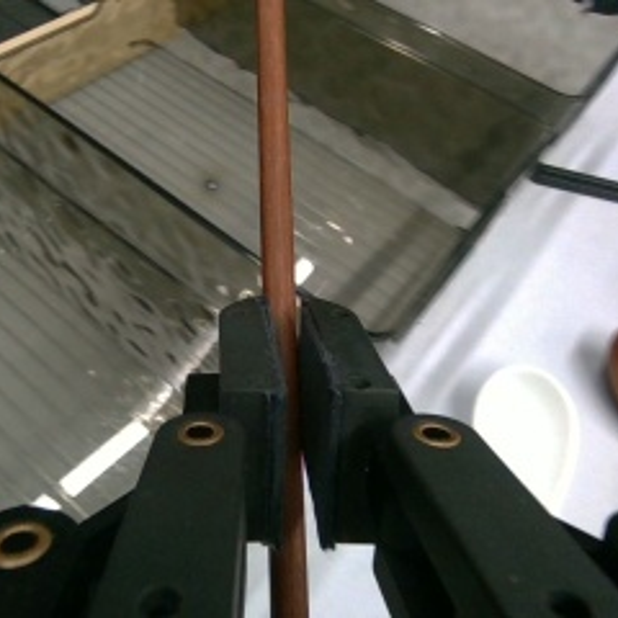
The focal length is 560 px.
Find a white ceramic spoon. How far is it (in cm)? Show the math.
Pixel: (524, 408)
Edge pixels: (490, 377), (573, 469)
Size in pixels = √((573 - 490)² + (469 - 377)²) = 124 px
Physical size ≈ 4.7 cm
Depth = focal length · physical size / size in pixels = 560 · 4.7 / 124 = 21.2 cm
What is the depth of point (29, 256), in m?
0.250
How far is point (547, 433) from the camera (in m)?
0.226
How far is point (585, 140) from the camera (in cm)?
36.4
